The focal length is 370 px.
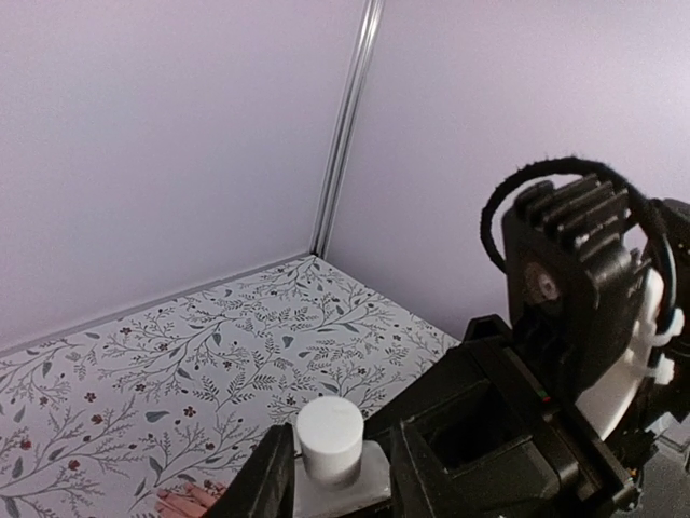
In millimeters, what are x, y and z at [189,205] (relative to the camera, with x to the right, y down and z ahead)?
(-270, -86, 610)

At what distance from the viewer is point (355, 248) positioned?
901mm

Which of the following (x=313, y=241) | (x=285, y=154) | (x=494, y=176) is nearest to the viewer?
(x=494, y=176)

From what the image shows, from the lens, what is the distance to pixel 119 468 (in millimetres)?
318

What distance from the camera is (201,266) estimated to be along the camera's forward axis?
2.251ft

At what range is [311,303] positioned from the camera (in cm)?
71.4

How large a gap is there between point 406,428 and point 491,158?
661mm

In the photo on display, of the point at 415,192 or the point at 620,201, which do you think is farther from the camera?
the point at 415,192

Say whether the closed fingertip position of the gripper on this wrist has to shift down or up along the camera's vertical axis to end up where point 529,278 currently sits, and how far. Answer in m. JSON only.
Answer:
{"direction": "up", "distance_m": 0.046}

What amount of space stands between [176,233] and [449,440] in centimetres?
59.9

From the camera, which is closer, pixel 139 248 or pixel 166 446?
pixel 166 446

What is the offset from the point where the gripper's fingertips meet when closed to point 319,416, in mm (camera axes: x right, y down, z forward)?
(-5, -14, -14)

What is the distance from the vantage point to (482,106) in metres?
0.632

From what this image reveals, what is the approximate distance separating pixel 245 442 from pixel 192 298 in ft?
1.042

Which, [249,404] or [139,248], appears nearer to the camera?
[249,404]

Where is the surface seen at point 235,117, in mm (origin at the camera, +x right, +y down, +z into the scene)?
(-188, -242, 603)

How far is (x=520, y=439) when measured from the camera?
0.097 m

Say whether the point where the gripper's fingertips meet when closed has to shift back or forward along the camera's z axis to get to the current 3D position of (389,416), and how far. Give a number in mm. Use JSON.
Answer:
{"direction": "forward", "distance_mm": 24}

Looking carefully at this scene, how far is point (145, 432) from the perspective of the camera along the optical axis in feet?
1.229

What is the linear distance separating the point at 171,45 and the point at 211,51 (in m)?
0.073

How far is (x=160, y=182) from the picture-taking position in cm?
54.5

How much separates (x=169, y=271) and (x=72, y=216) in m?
0.222

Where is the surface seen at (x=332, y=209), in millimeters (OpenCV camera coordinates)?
(-22, -109, 911)

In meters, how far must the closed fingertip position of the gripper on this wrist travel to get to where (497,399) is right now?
0.058

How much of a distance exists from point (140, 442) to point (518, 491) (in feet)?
1.421

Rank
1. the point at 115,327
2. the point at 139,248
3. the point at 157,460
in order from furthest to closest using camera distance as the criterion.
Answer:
the point at 139,248 > the point at 115,327 > the point at 157,460

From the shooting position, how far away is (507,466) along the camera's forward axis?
0.091m
